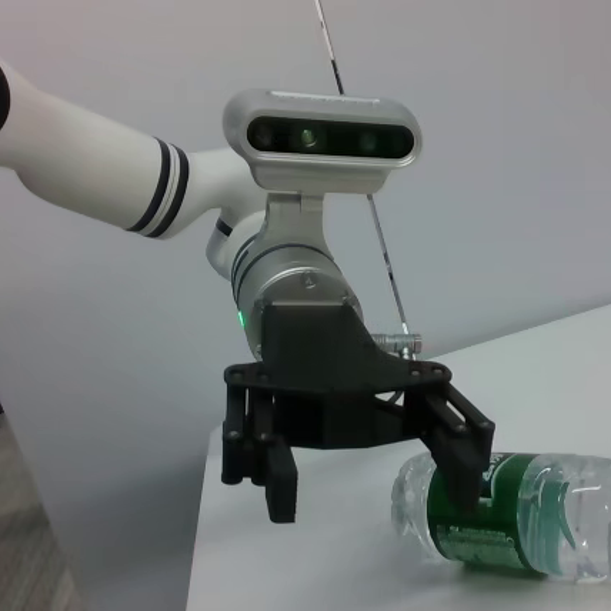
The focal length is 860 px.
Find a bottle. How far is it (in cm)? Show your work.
Pixel: (571, 518)
Opposite edges: (567, 581), (575, 456)
Span in pixels = √((575 − 567)² + (581 − 456)²) = 125 px
Physical span ≈ 6.0 cm
Depth = focal length × physical span ÷ span in pixels = 860 × 6.0 ÷ 125 = 41.3 cm
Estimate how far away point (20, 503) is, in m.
3.114
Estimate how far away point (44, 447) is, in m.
0.855
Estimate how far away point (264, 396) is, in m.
0.363
